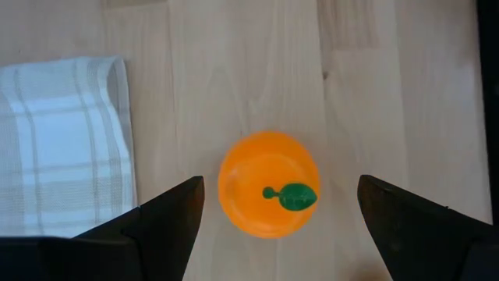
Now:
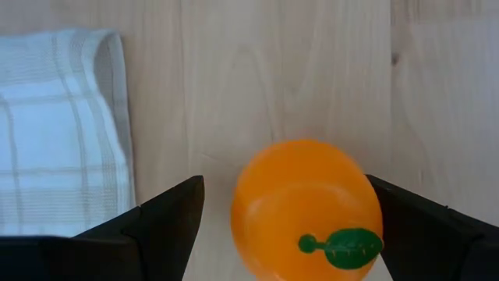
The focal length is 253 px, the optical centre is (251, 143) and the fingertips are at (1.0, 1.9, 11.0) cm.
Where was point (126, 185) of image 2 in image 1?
[129, 175]
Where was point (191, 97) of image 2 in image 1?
[180, 106]
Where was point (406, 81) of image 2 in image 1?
[334, 91]
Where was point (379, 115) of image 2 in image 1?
[316, 115]
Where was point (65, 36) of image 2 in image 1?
[83, 62]
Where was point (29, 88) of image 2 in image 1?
[51, 102]
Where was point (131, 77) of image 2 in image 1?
[133, 92]
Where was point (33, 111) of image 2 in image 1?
[53, 119]
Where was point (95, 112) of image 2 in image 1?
[105, 118]
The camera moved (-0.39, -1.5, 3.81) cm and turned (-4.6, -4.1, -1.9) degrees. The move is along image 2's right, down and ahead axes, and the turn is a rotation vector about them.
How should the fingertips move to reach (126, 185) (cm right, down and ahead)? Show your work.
In image 1: (129, 175)
Lens distortion: small
Corrected for the turn = (129, 175) rotated by (4.6, 4.1, 1.9) degrees = (151, 150)
Disparity in y = 150 − 185 = -35 px
Pixels from centre = 150 − 143 = 7 px
Depth = (focal length × move down − pixels from centre × move ahead) / disparity = (253 × (-1.5) − 7 × 3.81) / (-35) = (-379.5 − 26.67) / (-35) = -406.17 / (-35) = 11.6 cm
Right of the camera = (x − centre x) × depth / focal length = (126 − 251) × 11.6 / 253 = -5.7 cm
Down from the camera = (y − centre y) × depth / focal length = (185 − 143) × 11.6 / 253 = 1.9 cm
From the fingertips = (right, down, depth) − fingertips = (-5.7, 1.9, 11.6) − (1.0, 1.9, 11.0) = (-6.7, 0.0, 0.6) cm
If I closed now, would that point be between the fingertips? no
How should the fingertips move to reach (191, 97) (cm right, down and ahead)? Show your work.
In image 1: (180, 106)
Lens distortion: small
Corrected for the turn = (180, 106) rotated by (4.6, 4.1, 1.9) degrees = (200, 84)
Disparity in y = 84 − 97 = -13 px
Pixels from centre = 84 − 143 = -59 px
Depth = (focal length × move down − pixels from centre × move ahead) / disparity = (253 × (-1.5) − (-59) × 3.81) / (-13) = (-379.5 − (-224.79)) / (-13) = -154.71 / (-13) = 11.9 cm
Right of the camera = (x − centre x) × depth / focal length = (191 − 251) × 11.9 / 253 = -2.8 cm
Down from the camera = (y − centre y) × depth / focal length = (97 − 143) × 11.9 / 253 = -2.2 cm
From the fingertips = (right, down, depth) − fingertips = (-2.8, -2.2, 11.9) − (1.0, 1.9, 11.0) = (-3.8, -4.1, 0.9) cm
If I closed now, would that point be between the fingertips? no
